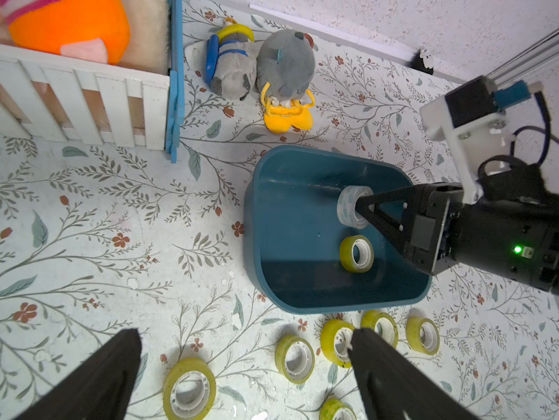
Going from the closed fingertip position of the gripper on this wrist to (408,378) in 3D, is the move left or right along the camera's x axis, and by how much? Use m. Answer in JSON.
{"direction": "right", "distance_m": 0.047}

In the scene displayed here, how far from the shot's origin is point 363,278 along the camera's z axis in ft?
1.17

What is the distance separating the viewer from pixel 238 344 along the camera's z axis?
0.27 m

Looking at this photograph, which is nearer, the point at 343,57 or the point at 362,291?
the point at 362,291

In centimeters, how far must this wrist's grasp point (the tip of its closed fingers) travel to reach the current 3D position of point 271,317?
20.8

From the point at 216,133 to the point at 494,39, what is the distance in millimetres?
686

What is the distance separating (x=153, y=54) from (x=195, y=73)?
0.10 meters

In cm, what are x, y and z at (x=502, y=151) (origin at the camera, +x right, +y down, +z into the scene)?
(17.8, -4.5, 21.2)

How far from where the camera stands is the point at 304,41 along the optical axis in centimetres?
30.7

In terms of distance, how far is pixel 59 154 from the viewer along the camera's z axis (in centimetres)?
21.8

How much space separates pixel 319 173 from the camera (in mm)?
330

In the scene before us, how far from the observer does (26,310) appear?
0.597 ft

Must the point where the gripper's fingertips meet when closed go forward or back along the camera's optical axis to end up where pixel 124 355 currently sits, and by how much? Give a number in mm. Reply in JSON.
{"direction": "back", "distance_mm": 20}

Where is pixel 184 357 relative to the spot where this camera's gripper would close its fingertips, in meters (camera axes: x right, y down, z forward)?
(-0.089, 0.094, 0.142)

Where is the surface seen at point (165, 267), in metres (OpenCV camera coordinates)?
(-0.126, 0.060, 0.246)

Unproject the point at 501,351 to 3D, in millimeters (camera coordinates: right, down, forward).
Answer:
(394, 237, 475)

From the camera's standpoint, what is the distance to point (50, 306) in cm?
19.1

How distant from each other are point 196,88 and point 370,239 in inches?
12.95

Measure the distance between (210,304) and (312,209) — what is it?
18.3cm

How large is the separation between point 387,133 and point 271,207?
11.67 inches

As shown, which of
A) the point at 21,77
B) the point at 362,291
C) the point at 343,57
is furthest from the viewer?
the point at 343,57

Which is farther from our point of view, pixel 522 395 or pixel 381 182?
pixel 522 395

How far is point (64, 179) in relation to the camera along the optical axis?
21.7 centimetres

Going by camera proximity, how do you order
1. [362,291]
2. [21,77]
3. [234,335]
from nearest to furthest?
[21,77] < [234,335] < [362,291]

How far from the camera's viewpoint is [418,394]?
67 millimetres

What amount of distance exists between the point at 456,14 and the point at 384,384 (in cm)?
67.8

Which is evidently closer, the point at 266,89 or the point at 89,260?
the point at 89,260
